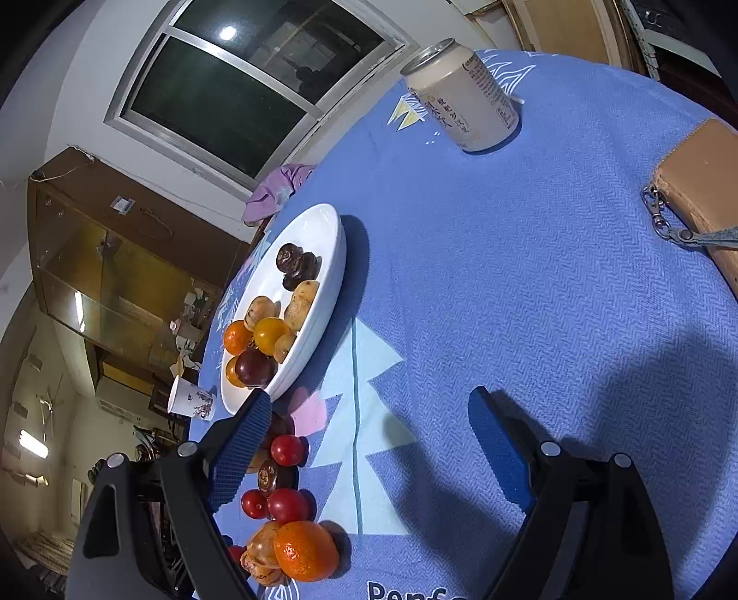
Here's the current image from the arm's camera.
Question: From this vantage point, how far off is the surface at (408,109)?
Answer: About 0.322 m.

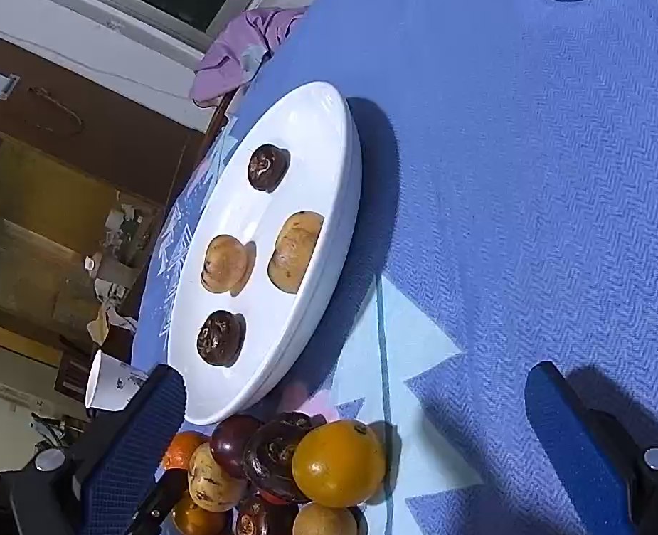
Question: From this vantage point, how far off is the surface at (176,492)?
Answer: About 0.255 m.

